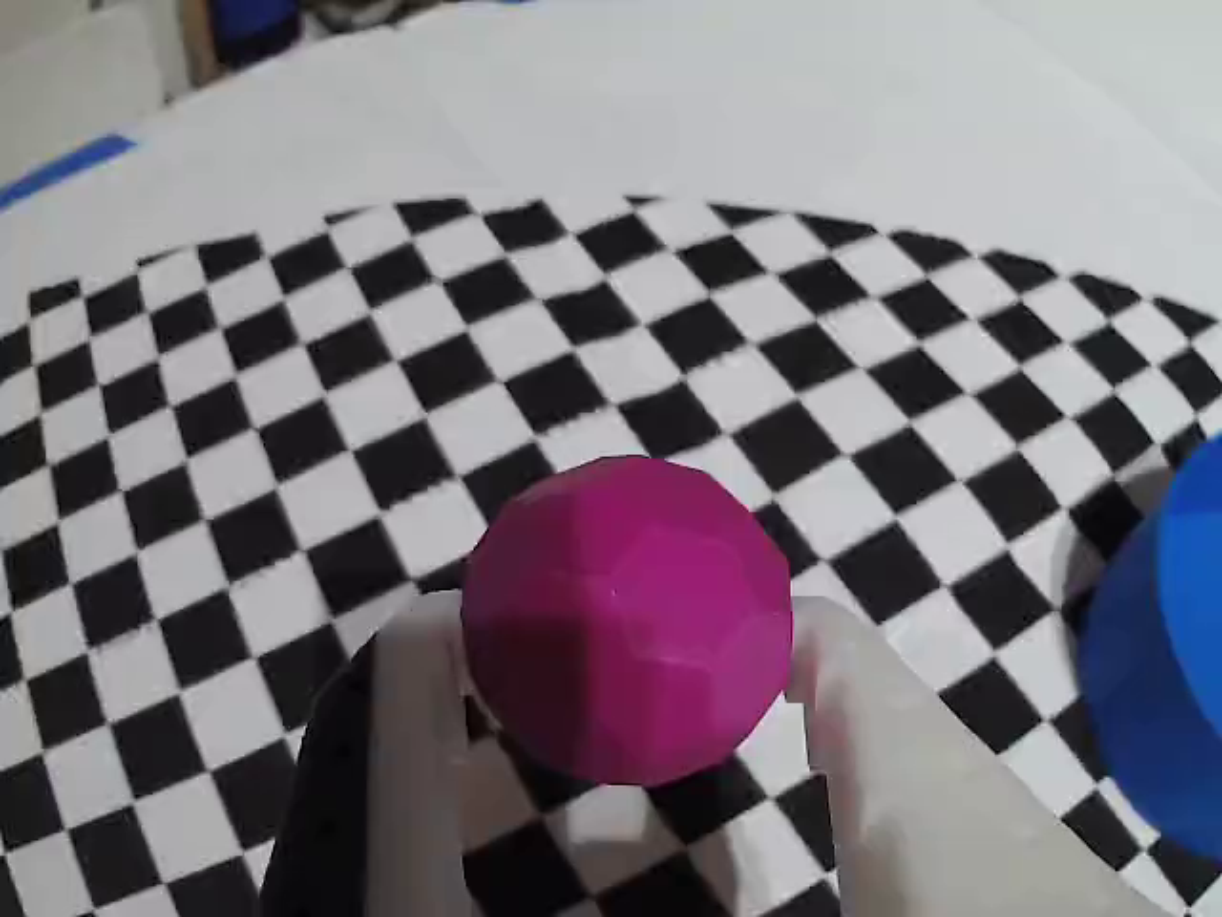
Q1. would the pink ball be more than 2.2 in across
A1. no

